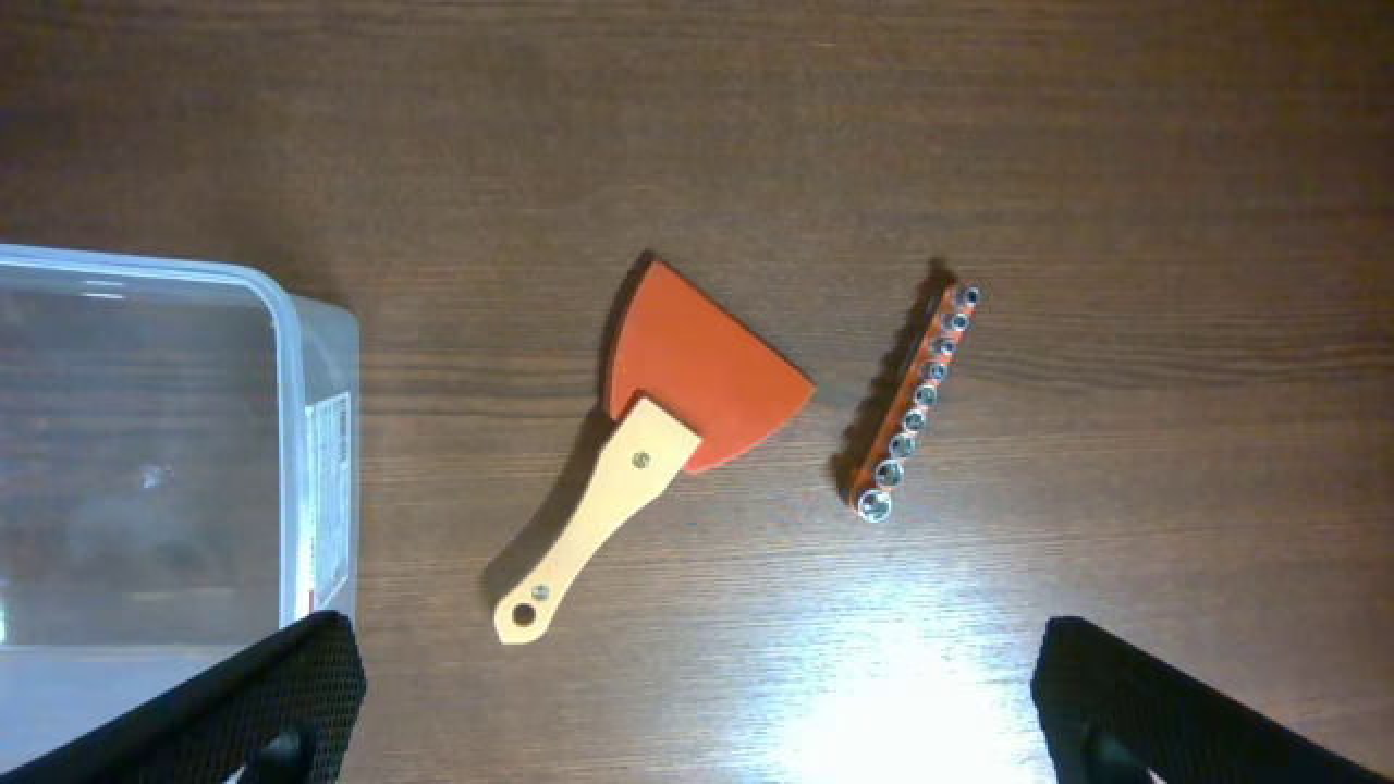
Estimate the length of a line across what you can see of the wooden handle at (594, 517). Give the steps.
Real span ≈ 12.6 cm
Edges: (500, 638), (672, 418)
Span in the image = √((672 − 500)² + (638 − 418)²) = 279 px
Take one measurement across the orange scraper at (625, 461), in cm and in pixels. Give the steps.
Real span ≈ 17.5 cm
Edges: (495, 625), (735, 323)
Span in the image = √((735 − 495)² + (625 − 323)²) = 386 px
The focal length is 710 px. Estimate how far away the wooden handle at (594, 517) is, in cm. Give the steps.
Distance = focal length × real span ÷ span in the image = 710 × 12.6 ÷ 279 = 32.1 cm
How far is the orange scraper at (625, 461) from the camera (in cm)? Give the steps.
Distance = focal length × real span ÷ span in the image = 710 × 17.5 ÷ 386 = 32.2 cm
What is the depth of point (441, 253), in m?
0.317
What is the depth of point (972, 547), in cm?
36.2
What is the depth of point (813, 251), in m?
0.338
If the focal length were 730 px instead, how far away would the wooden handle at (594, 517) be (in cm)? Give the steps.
Distance = focal length × real span ÷ span in the image = 730 × 12.6 ÷ 279 = 33.0 cm
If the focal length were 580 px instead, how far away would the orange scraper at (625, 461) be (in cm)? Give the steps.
Distance = focal length × real span ÷ span in the image = 580 × 17.5 ÷ 386 = 26.3 cm
